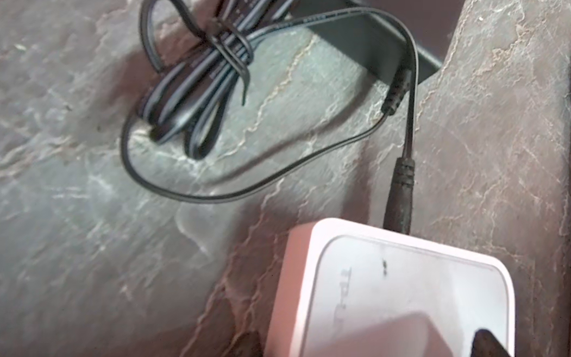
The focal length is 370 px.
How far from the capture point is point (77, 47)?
0.354 ft

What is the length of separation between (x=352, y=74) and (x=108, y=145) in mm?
76

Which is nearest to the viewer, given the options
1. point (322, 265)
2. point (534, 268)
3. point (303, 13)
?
point (322, 265)

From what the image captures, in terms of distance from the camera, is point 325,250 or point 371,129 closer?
point 325,250

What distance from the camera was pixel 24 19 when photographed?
10.6 centimetres

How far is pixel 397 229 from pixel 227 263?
0.048m

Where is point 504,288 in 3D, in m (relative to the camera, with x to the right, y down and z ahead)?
(0.065, 0.031, 0.101)

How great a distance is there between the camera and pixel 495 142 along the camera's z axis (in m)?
0.141

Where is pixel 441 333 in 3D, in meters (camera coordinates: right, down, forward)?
(0.041, 0.038, 0.094)

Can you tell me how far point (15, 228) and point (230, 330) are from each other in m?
0.054

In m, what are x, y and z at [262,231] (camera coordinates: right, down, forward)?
(-0.005, 0.014, 0.113)

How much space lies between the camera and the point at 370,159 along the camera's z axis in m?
0.125

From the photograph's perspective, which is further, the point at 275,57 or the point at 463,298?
the point at 275,57

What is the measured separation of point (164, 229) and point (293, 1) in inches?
2.78

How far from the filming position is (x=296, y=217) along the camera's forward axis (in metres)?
0.116

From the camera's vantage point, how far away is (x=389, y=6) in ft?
0.346

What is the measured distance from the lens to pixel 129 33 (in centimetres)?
11.2

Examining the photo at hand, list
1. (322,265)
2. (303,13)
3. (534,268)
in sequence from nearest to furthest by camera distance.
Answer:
(322,265), (303,13), (534,268)

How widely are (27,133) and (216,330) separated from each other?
0.210ft

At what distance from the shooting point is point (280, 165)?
117 millimetres

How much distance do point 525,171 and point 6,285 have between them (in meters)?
0.171

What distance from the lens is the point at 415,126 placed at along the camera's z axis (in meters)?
0.131
